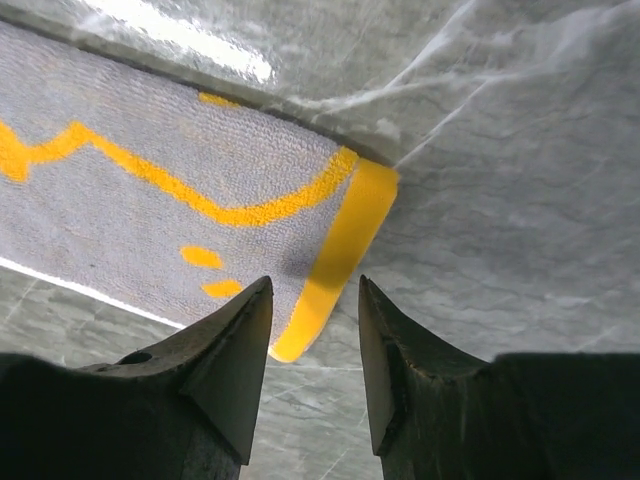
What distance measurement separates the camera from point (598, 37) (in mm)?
104

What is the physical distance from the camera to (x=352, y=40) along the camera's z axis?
11.5 centimetres

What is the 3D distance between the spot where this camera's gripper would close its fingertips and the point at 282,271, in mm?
25

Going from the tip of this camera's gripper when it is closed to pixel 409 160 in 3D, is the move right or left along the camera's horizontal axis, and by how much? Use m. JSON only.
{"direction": "right", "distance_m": 0.033}

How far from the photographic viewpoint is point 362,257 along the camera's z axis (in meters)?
0.17

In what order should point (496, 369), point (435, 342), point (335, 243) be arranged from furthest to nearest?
point (335, 243) → point (435, 342) → point (496, 369)

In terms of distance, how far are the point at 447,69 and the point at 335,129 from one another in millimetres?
39

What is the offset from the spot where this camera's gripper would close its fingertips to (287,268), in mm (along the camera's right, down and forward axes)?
(-12, -5, 19)

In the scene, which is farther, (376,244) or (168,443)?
(376,244)

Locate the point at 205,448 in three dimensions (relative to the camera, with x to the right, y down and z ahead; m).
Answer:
(-0.023, 0.040, 0.074)

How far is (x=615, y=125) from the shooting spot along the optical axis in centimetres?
11.7

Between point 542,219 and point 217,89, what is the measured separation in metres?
0.12

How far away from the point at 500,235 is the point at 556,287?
1.43 inches

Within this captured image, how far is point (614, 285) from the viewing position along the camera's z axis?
152 millimetres

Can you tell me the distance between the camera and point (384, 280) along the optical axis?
171 mm

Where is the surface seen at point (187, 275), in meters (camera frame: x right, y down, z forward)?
(-0.065, 0.017, 0.182)

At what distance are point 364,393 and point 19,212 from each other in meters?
0.20

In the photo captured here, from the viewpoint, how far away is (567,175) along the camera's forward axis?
0.422 ft

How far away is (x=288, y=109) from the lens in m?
0.13

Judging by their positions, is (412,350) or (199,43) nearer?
(412,350)

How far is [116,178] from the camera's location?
0.16m

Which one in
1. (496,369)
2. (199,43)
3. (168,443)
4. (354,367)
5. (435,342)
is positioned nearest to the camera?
(496,369)

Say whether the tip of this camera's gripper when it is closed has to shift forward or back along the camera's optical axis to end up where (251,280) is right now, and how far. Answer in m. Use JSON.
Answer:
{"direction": "forward", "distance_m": 0.027}

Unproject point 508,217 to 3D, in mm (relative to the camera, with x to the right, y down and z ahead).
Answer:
(65, -7, 142)

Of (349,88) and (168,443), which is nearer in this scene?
(168,443)

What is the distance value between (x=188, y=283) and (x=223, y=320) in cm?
9.4

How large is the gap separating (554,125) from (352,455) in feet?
0.84
